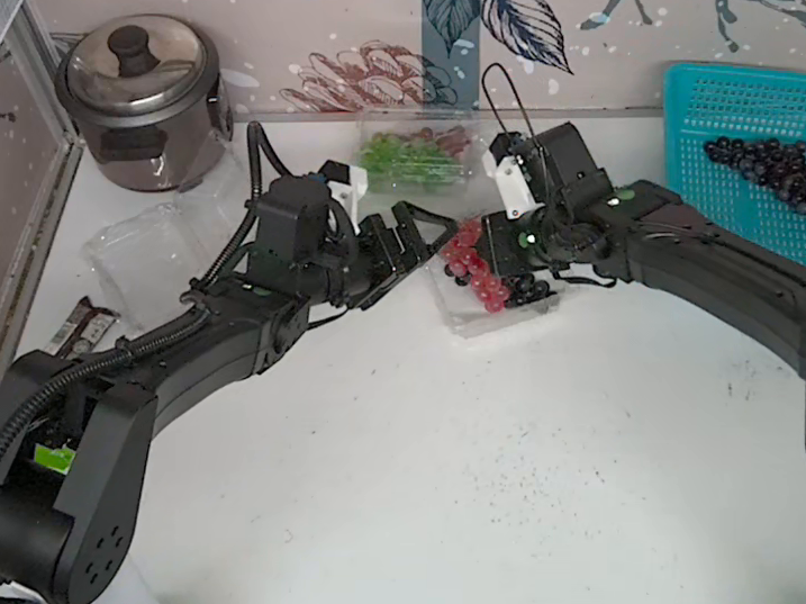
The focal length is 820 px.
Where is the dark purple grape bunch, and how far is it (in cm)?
(786, 167), 111.7 cm
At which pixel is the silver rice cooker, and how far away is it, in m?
(147, 99), 1.018 m
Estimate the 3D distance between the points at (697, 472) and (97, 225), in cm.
81.3
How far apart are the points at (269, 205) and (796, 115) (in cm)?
81.7
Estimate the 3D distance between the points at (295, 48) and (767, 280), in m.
0.80
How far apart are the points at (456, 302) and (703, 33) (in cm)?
54.2
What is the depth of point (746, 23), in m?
1.16
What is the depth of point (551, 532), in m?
0.85
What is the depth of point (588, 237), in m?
0.68
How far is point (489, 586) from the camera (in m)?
0.82
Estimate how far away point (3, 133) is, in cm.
113.8
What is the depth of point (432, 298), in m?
1.00
